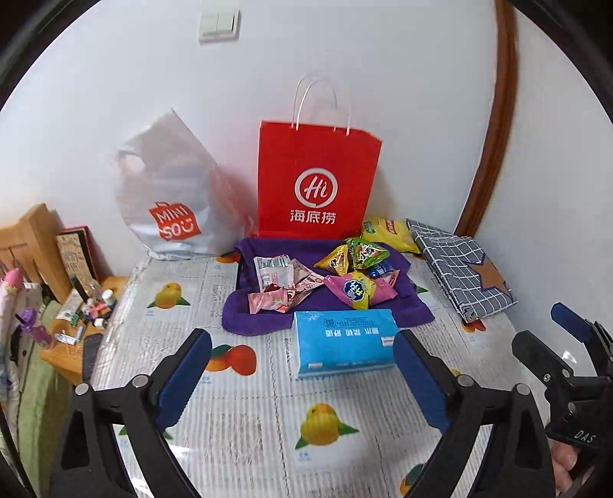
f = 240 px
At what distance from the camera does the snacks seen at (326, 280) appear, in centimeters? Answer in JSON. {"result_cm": 43}
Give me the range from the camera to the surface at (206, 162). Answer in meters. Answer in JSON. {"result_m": 0.37}
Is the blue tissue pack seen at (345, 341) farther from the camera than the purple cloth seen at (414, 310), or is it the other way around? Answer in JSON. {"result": "purple cloth"}
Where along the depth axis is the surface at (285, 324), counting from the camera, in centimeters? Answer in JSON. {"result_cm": 36}
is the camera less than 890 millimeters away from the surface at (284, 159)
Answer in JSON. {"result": true}
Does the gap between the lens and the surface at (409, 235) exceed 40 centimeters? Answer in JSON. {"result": true}
